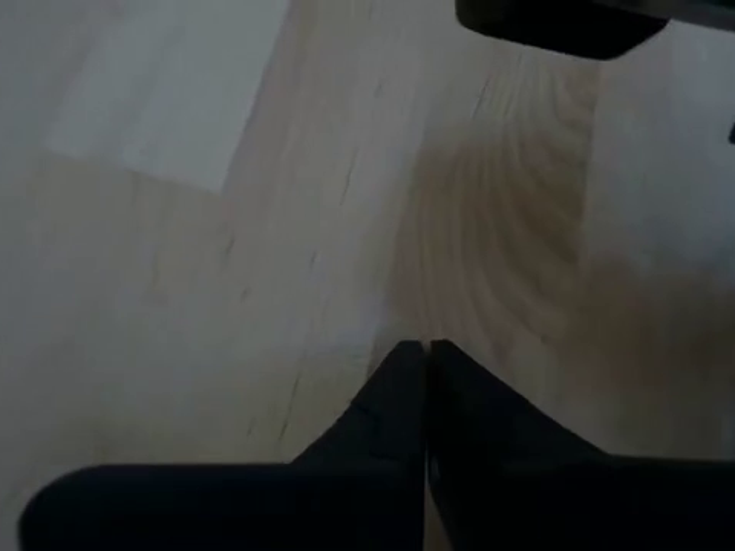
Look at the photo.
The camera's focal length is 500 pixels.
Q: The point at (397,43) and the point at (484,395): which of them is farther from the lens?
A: the point at (397,43)
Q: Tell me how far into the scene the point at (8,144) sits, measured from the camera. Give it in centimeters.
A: 11.1 centimeters
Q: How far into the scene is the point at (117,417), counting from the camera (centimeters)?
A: 10.1 centimeters
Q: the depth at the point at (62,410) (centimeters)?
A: 10.0 centimeters
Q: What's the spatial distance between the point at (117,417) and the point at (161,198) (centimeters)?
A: 4.7 centimeters
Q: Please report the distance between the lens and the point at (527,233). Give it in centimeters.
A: 11.7 centimeters
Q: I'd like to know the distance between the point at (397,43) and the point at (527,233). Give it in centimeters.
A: 5.7 centimeters
